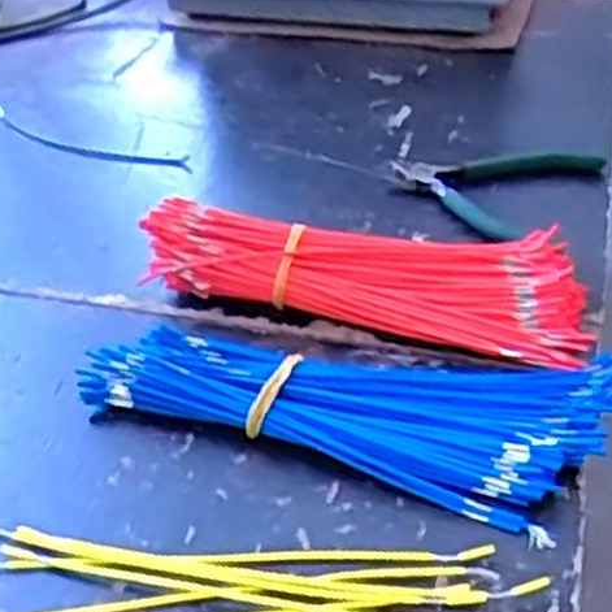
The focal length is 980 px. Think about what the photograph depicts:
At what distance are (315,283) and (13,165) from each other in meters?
0.306

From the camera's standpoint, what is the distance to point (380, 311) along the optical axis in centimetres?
52.7

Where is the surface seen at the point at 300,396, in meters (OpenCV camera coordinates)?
(-0.002, 0.044, 0.475)

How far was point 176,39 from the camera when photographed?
0.938m

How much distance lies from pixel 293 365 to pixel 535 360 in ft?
0.411

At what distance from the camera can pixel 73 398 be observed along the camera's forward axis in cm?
50.6

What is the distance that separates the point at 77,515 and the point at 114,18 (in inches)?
25.73

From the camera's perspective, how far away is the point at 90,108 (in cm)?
80.7

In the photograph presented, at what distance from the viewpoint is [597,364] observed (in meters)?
0.490

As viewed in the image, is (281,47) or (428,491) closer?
(428,491)

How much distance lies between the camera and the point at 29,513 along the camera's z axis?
449 mm

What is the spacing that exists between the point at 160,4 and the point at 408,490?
0.669m

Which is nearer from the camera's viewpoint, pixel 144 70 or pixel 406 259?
pixel 406 259

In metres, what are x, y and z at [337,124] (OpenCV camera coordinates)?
(0.025, -0.143, 0.758)

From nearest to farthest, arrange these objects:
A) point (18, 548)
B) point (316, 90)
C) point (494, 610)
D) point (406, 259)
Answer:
point (494, 610)
point (18, 548)
point (406, 259)
point (316, 90)

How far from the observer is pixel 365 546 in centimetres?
42.2

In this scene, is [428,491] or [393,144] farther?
[393,144]

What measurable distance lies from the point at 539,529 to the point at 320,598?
0.099m

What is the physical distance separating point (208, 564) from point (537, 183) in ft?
1.202

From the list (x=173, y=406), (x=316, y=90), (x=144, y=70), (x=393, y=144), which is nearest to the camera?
(x=173, y=406)

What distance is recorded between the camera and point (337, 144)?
72.8 cm

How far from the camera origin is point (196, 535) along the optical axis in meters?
0.433

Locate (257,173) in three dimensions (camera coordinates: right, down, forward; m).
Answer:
(-0.034, -0.096, 0.703)
